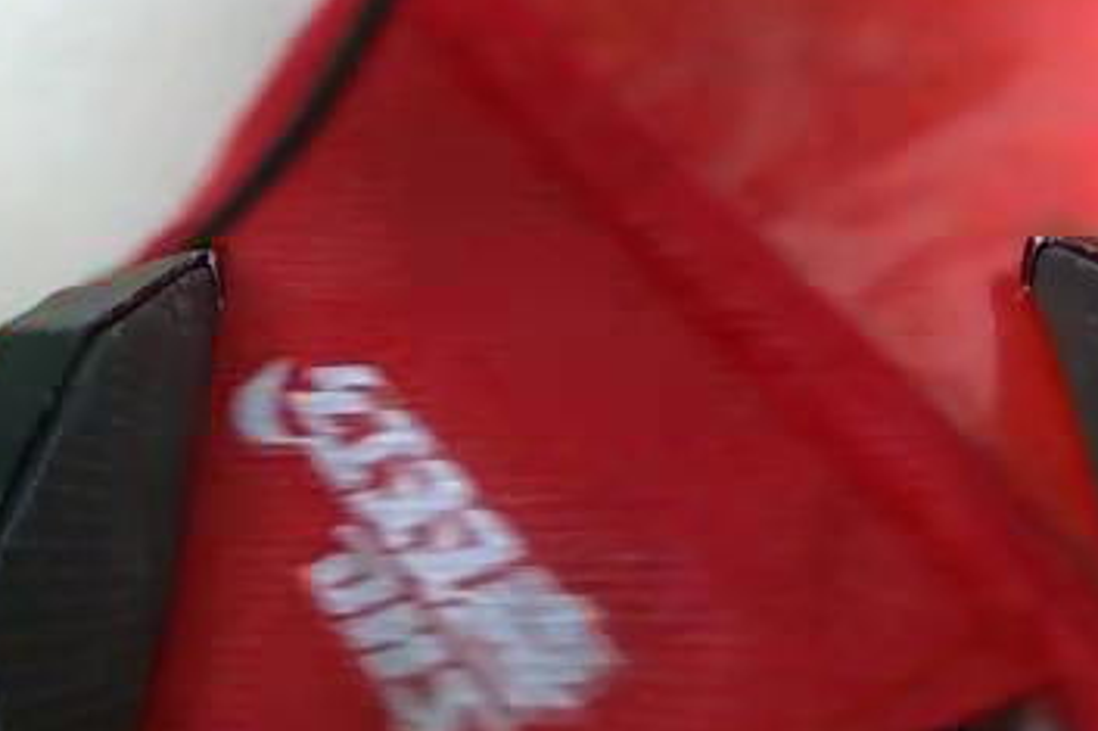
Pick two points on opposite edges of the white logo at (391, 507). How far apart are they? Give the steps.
True span ~ 3.4 cm
Edge pixels: (301, 367), (532, 725)
Span in pixels = sqrt((532 - 301)**2 + (725 - 367)**2) = 426 px
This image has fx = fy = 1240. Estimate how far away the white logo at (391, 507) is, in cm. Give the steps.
Depth = focal length * true span / span in pixels = 1240 * 3.4 / 426 = 9.9 cm
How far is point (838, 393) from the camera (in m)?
0.098
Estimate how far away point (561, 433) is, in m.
0.102
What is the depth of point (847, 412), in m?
0.099
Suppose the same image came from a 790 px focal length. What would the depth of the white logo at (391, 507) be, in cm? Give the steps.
Depth = focal length * true span / span in pixels = 790 * 3.4 / 426 = 6.3 cm
